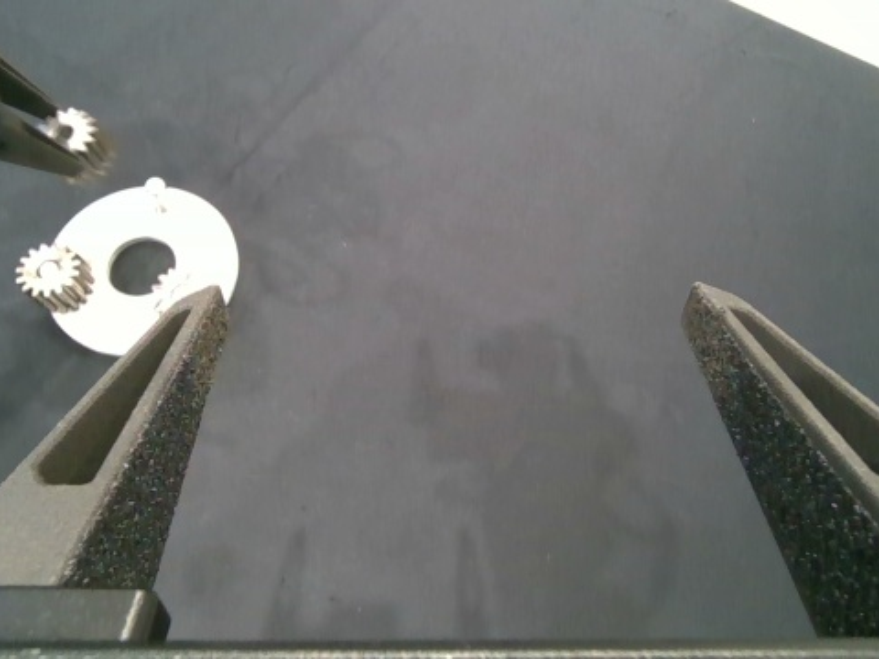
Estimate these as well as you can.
is the gear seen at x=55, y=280 more than 2 centimeters across
True or false?
Answer:
True
The camera is staying still. Which way should the gear move so it's centred from side to side in the photo?
Answer:
Right
Hey, the place where the gear seen at x=55, y=280 is: how would the white disc seen at x=162, y=213 have to move to get there, in the camera's left/right, up/down and forward/back?
Answer:
Left by 5.9 centimeters / down by 5.4 centimeters / back by 3.8 centimeters
